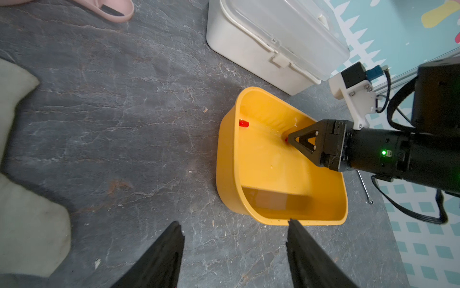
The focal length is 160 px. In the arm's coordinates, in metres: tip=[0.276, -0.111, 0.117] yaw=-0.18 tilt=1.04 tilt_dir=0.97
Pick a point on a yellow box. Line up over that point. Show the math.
Yellow box: at (272, 186)
Going straight down, the gripper lands at: (176, 226)
Gap right in the image ~ 0.152 m
Gap up in the image ~ 0.053 m
Image right, in the arm's axes = (cos(yaw), sin(yaw)) = (cos(-0.18), sin(-0.18)) = (0.984, -0.179)
Image up, in the arm's axes = (-sin(yaw), cos(yaw)) = (0.179, 0.984)
Move = gap right * image right + gap up * image up = 0.152 * (0.984, -0.179) + 0.053 * (0.179, 0.984) = (0.159, 0.025) m
Goal = tip + move = (0.276, -0.111) + (0.159, 0.025) = (0.435, -0.086) m
Distance to move = sqrt(0.159**2 + 0.025**2) = 0.161 m
Lined up before moving (within 0.02 m)? 0.161 >= 0.02, so no
